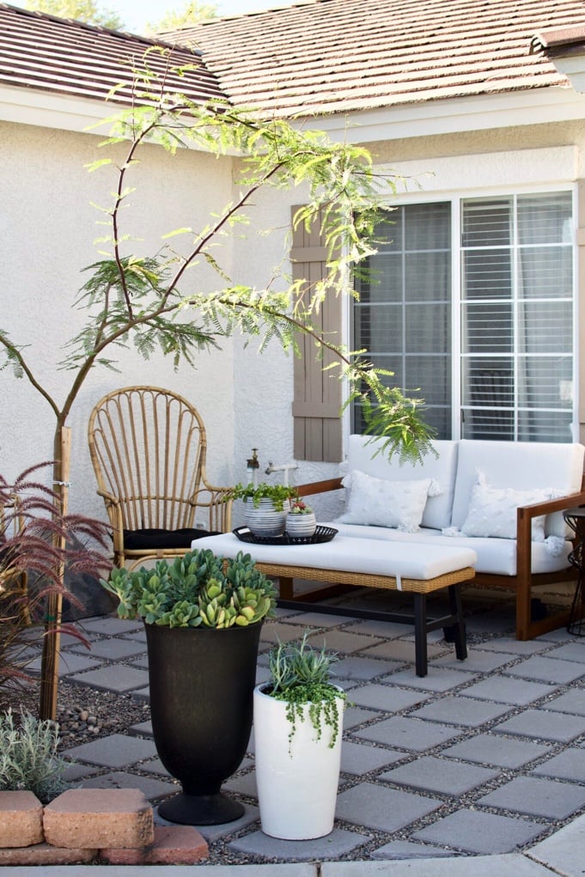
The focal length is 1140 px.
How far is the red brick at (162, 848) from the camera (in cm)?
324.8
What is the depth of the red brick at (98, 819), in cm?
325.2
